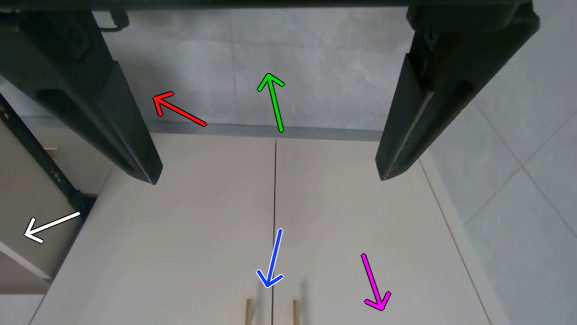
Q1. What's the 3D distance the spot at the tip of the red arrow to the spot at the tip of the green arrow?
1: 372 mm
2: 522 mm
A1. 1

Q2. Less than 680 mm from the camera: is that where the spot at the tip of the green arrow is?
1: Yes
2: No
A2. 2

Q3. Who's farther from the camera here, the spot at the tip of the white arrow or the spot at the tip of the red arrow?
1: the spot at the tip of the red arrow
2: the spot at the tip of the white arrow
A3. 1

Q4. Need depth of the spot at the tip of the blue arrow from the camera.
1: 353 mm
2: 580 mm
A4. 2

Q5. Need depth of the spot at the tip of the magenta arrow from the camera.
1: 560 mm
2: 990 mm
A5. 1

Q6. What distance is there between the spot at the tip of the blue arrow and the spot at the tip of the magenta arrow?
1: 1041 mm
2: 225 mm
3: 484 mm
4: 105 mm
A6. 2

